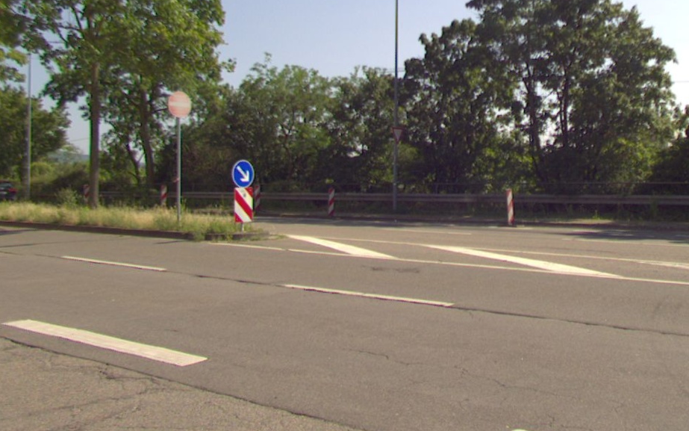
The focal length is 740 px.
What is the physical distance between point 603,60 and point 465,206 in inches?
305

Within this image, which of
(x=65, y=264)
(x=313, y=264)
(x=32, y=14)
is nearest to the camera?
(x=313, y=264)

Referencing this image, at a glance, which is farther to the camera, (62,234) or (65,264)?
(62,234)

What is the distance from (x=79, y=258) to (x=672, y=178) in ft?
60.9

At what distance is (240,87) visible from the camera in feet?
127

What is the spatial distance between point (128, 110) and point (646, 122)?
3031cm

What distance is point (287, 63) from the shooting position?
3832 cm

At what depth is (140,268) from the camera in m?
12.3

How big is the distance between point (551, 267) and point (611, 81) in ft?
56.0

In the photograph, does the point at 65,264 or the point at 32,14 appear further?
the point at 32,14

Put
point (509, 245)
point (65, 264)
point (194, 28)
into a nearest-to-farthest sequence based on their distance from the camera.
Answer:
point (65, 264) → point (509, 245) → point (194, 28)

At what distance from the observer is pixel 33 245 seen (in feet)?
54.3

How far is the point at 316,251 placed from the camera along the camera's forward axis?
1373cm

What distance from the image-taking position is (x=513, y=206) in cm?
2802

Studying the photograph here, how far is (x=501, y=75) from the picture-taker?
29946mm

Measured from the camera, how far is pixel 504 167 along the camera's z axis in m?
28.9

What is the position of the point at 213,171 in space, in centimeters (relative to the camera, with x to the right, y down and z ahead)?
(-706, -243, 4246)

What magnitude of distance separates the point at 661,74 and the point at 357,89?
1402cm

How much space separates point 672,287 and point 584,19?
20062 mm

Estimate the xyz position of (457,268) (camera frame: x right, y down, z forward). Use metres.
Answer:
(1.70, 0.76, 10.99)

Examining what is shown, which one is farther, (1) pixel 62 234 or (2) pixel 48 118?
(2) pixel 48 118

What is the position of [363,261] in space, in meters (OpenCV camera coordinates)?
(0.33, 0.71, 12.17)

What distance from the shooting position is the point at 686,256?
39.2 ft
